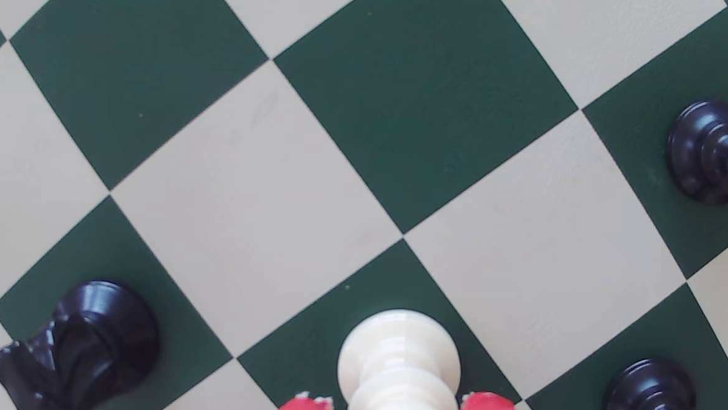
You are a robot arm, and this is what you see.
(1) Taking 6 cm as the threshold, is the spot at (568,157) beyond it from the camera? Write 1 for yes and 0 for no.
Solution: 1
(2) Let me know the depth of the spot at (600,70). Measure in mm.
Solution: Estimated at 125 mm.
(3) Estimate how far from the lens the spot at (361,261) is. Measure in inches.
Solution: 5.2 in, roughly.
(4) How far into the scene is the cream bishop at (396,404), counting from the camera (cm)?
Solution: Depth: 10.5 cm.
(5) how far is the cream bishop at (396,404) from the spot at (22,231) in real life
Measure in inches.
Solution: Around 3.1 in, point to point.
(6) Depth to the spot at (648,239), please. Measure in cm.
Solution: Somewhere near 12.9 cm.
